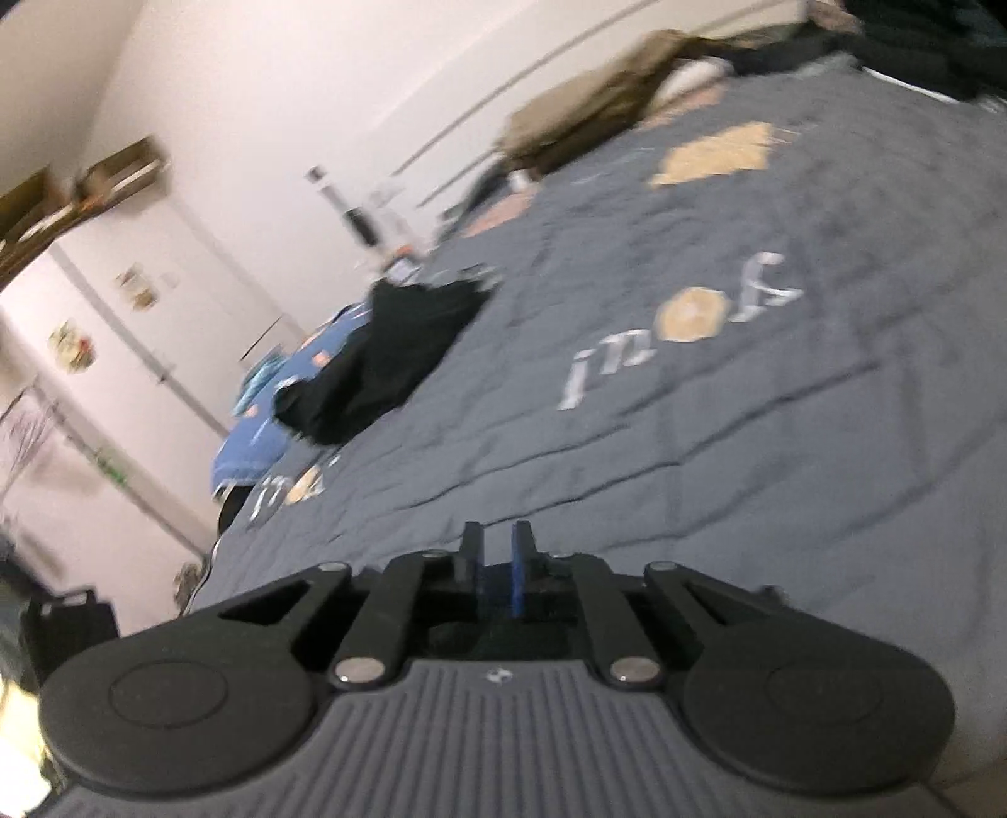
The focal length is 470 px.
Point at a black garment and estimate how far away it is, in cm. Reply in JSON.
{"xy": [382, 362], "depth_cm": 57.9}
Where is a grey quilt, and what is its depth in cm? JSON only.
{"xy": [823, 447], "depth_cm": 19.1}
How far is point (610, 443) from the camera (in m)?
0.297
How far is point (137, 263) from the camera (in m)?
1.685
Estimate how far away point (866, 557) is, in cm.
14.2
